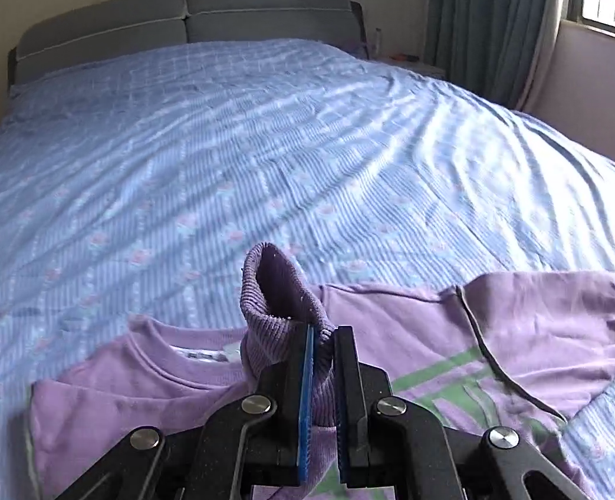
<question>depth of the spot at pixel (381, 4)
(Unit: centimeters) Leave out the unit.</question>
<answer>187.4</answer>
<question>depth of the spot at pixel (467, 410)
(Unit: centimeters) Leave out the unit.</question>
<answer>22.2</answer>
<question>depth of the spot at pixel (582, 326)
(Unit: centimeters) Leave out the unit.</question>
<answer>28.2</answer>
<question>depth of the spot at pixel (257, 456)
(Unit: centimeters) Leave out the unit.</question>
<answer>6.3</answer>
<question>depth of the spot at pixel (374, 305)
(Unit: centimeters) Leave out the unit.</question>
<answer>29.8</answer>
